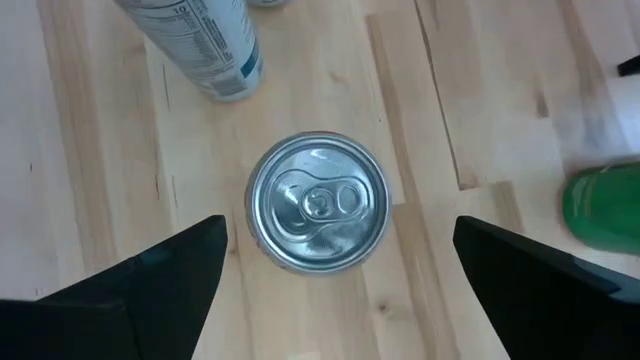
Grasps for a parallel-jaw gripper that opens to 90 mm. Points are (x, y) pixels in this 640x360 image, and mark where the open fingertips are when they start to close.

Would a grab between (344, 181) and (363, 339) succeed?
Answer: No

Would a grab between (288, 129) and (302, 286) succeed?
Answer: Yes

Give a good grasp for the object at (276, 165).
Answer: [[293, 287], [342, 125]]

